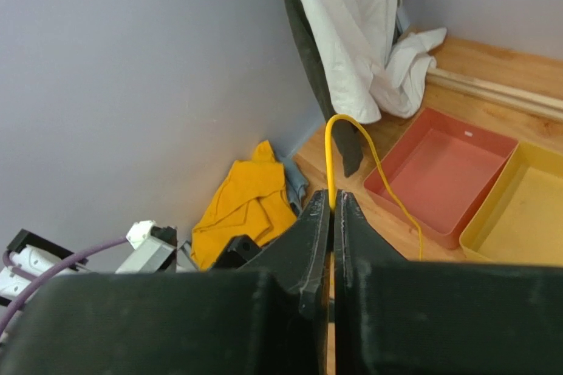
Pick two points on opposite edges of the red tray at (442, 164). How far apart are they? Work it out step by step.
Physical size ≈ 18.9 cm
Edge pixels: (413, 216), (466, 123)
Size in the image = √((466 - 413)² + (216 - 123)²) = 107 px
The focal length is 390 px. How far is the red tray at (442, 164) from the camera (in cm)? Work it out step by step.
Depth = focal length · physical size / size in the image = 390 · 18.9 / 107 = 68.9 cm
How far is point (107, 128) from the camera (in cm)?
67.4
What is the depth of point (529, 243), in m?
0.579
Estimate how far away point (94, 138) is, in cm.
66.6
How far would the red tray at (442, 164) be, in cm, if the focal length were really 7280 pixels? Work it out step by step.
Depth = focal length · physical size / size in the image = 7280 · 18.9 / 107 = 1285.9 cm
